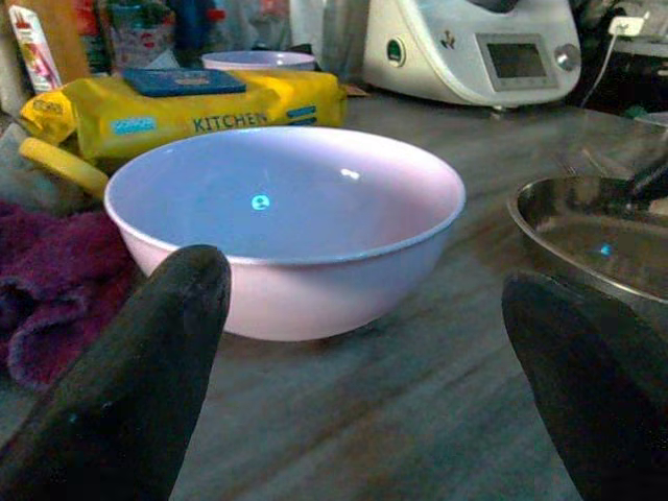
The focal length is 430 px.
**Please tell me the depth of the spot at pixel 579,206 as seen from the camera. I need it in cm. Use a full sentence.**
The z-distance from the camera to the spot at pixel 579,206 is 27.9cm.

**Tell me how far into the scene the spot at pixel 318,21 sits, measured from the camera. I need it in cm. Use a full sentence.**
Along the camera's viewing axis, the spot at pixel 318,21 is 63.3cm out.

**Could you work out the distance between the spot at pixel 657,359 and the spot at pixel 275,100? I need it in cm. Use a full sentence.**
Taking depth into account, the spot at pixel 657,359 and the spot at pixel 275,100 are 35.4cm apart.

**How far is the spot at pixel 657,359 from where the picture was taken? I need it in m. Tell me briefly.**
The spot at pixel 657,359 is at a depth of 0.060m.

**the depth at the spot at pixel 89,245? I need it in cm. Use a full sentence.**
The range from the camera to the spot at pixel 89,245 is 18.3cm.

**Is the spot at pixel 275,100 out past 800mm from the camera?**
no

